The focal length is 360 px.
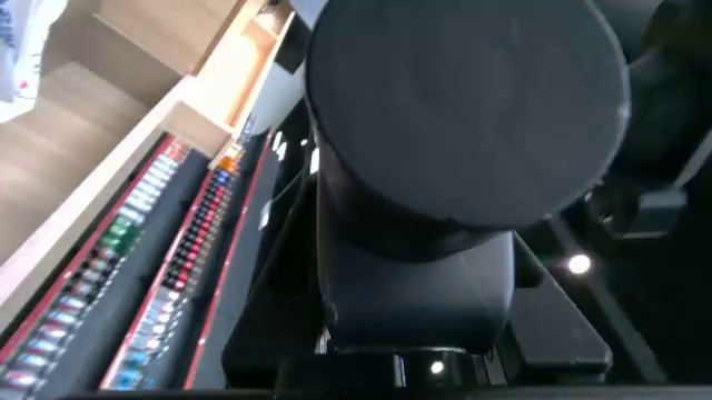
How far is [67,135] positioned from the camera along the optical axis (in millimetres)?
767

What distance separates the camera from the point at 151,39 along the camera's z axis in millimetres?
927

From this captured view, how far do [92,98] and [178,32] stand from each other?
0.27 meters

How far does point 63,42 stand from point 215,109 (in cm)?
37.1

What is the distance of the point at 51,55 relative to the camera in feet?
2.81

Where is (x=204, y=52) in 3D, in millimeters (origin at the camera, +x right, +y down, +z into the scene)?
(-410, -386, 977)

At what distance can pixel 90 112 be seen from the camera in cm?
84.5

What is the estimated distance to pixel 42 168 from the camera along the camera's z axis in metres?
0.69

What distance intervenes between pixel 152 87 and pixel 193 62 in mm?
130

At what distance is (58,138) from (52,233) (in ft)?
1.28

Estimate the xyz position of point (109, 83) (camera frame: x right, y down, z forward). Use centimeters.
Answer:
(-64.2, -29.1, 93.9)

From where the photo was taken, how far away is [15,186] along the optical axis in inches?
24.72

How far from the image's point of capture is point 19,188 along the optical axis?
2.067 ft

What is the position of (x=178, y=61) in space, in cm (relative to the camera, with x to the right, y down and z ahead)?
(-48.0, -36.3, 97.9)

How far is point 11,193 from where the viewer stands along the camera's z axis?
0.62 meters

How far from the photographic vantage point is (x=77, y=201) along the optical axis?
0.52 m
